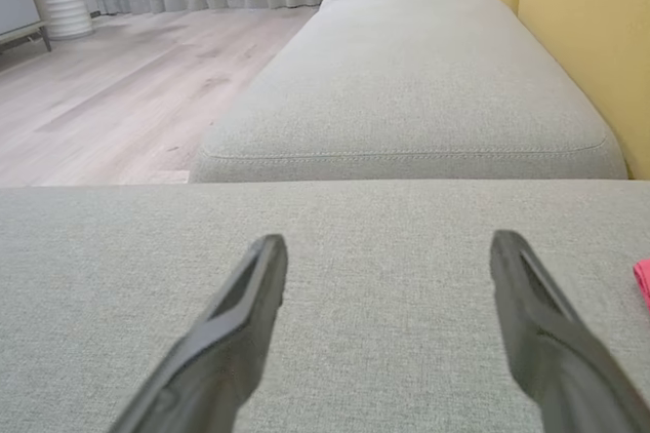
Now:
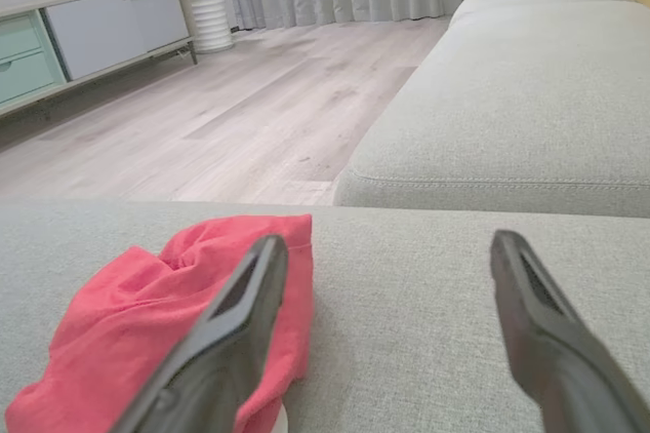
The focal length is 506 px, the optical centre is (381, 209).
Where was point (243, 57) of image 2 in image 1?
[105, 44]
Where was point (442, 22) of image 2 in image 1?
[315, 9]
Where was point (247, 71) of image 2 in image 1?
[109, 58]
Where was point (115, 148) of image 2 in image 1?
out of view
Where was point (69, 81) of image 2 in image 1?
out of view
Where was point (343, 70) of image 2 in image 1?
[216, 57]
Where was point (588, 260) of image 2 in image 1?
[401, 213]
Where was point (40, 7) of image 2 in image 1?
out of view
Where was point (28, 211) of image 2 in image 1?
out of view
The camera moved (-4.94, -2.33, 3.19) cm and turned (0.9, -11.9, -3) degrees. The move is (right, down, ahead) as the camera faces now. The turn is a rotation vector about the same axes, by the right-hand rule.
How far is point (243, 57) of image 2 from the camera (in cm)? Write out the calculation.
Match in image 1: (105, 44)
Lens distortion: small
Corrected for the turn = (105, 44) rotated by (-0.9, 11.9, 3) degrees = (238, 55)
Shift in x = 238 - 243 = -5 px, too small to triangulate
Depth by eye ≈ 299.6 cm
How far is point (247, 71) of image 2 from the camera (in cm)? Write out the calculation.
Match in image 1: (109, 58)
Lens distortion: small
Corrected for the turn = (109, 58) rotated by (-0.9, 11.9, 3) degrees = (240, 68)
Shift in x = 240 - 247 = -7 px, too small to triangulate
Depth by eye ≈ 268.8 cm
